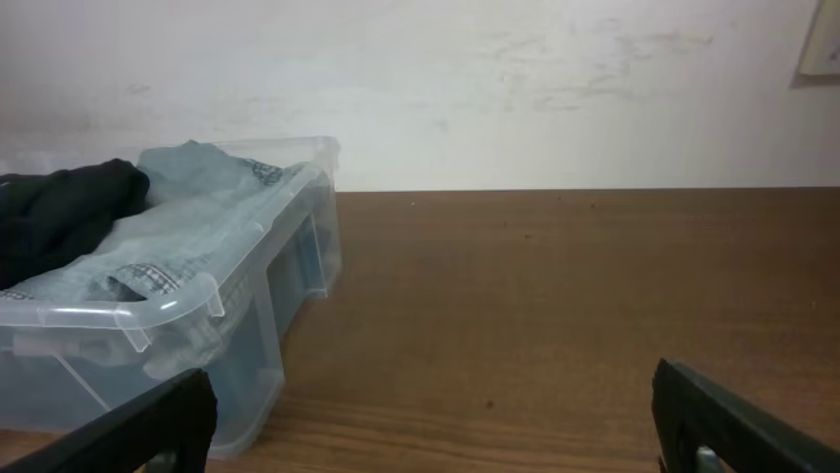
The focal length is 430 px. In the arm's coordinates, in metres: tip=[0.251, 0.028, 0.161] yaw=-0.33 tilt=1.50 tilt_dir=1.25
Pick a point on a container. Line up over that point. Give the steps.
Container: at (229, 313)
Where the gripper would land: below the image
Error right in the image ~ -0.111 m
Error up in the image ~ 0.121 m
Image right, in the arm's axes = (cos(yaw), sin(yaw)) = (cos(-0.33), sin(-0.33)) = (0.946, -0.324)
Image up, in the arm's axes = (-sin(yaw), cos(yaw)) = (0.324, 0.946)
Move = error right * image right + error up * image up = -0.111 * (0.946, -0.324) + 0.121 * (0.324, 0.946) = (-0.066, 0.150) m
New position = tip + move = (0.251, 0.028) + (-0.066, 0.150) = (0.185, 0.178) m
Distance to move = sqrt((-0.066)**2 + 0.150**2) = 0.164 m
Lined up before moving (within 0.02 m)? 0.164 >= 0.02, so no
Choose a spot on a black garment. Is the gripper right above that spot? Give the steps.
Black garment: at (62, 208)
Where the gripper would land: below the image
Error right in the image ~ -0.260 m
Error up in the image ~ 0.208 m
Image right, in the arm's axes = (cos(yaw), sin(yaw)) = (cos(-0.33), sin(-0.33)) = (0.946, -0.324)
Image up, in the arm's axes = (-sin(yaw), cos(yaw)) = (0.324, 0.946)
Move = error right * image right + error up * image up = -0.260 * (0.946, -0.324) + 0.208 * (0.324, 0.946) = (-0.179, 0.281) m
New position = tip + move = (0.251, 0.028) + (-0.179, 0.281) = (0.072, 0.309) m
Distance to move = sqrt((-0.179)**2 + 0.281**2) = 0.333 m
Lined up (within 0.02 m)? 0.333 >= 0.02, so no
